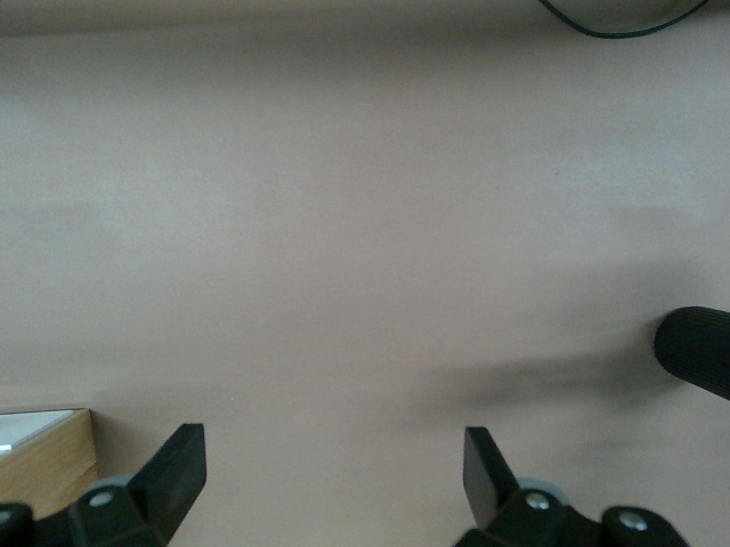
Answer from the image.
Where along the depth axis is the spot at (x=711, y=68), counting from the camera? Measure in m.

Looks like 0.547 m.

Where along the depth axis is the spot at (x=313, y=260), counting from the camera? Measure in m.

Looks like 0.566 m.

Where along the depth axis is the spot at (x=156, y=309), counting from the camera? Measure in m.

Looks like 0.572 m.

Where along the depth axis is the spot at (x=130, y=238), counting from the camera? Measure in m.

Looks like 0.566 m.

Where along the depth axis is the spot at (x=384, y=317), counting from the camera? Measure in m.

Looks like 0.571 m.

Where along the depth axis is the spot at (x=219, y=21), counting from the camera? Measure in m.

Looks like 0.547 m.

